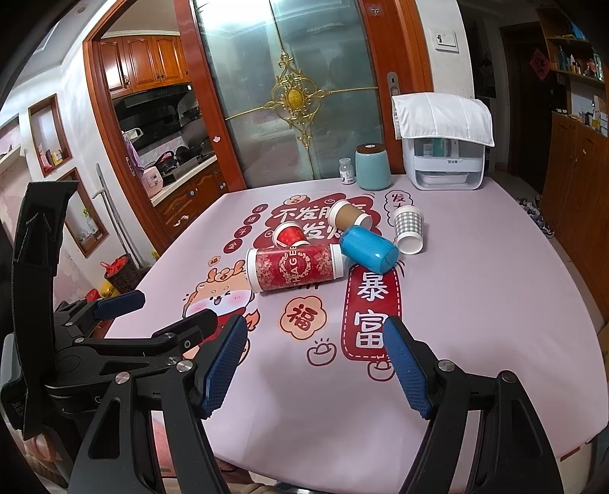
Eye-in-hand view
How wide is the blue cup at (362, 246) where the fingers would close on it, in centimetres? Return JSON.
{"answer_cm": 6.4}
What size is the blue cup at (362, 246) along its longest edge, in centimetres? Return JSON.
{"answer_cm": 11.7}
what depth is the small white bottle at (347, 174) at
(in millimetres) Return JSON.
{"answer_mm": 763}
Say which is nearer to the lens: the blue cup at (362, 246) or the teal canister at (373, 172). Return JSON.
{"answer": "blue cup"}
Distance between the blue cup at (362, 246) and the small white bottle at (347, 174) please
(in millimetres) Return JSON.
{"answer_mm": 430}
